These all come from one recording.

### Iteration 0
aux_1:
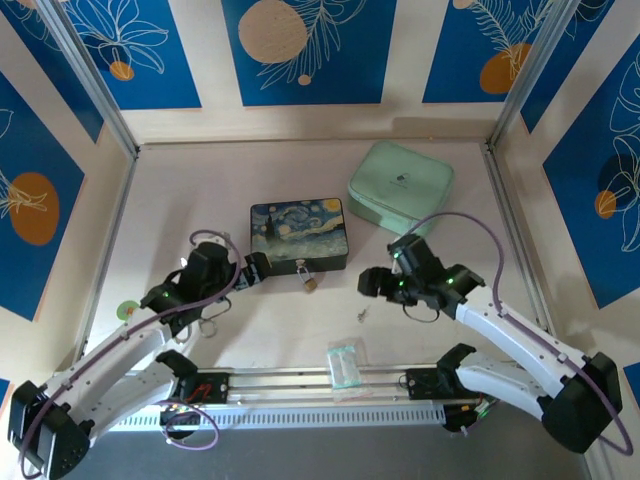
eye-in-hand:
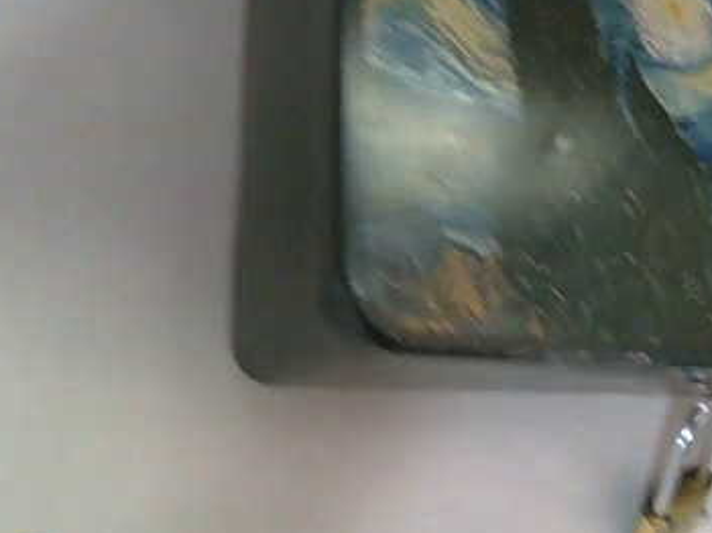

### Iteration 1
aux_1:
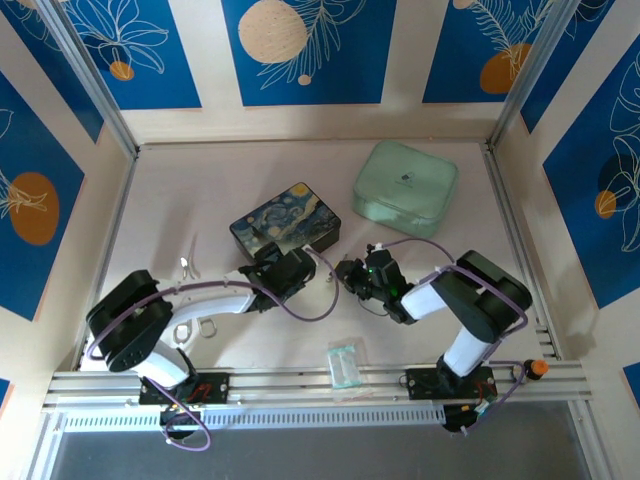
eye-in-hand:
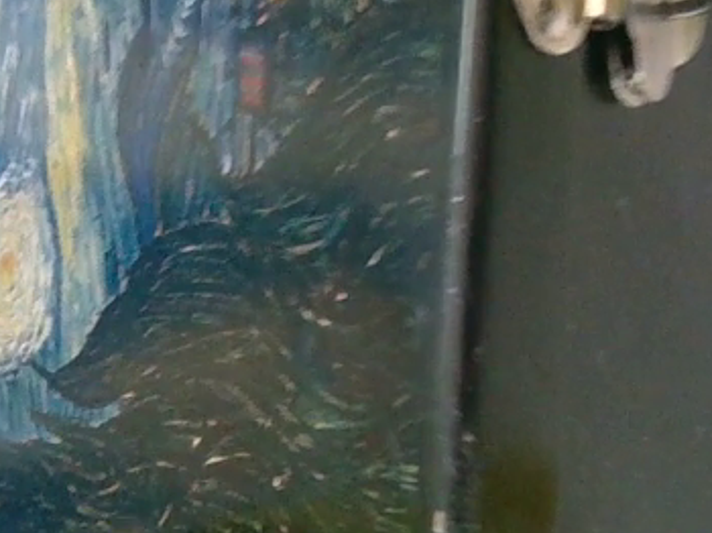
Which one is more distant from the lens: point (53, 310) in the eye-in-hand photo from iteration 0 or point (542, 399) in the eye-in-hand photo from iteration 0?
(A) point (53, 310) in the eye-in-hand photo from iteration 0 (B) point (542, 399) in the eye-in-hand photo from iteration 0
B
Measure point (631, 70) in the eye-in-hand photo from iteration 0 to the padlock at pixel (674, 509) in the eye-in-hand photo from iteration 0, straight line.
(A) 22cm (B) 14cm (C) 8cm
B
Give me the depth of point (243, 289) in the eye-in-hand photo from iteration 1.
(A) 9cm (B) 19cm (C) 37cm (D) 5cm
A
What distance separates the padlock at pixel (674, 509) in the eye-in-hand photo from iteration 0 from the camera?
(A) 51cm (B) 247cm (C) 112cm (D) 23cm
D
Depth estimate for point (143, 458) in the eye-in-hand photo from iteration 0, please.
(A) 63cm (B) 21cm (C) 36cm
B
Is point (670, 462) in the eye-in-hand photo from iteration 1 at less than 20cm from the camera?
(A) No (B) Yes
B
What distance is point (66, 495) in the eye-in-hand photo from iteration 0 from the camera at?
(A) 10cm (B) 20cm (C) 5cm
B
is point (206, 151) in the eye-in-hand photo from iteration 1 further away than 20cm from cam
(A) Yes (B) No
B
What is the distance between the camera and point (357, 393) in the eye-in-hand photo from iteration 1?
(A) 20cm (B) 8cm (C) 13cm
B
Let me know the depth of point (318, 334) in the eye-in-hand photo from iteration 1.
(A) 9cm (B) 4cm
A
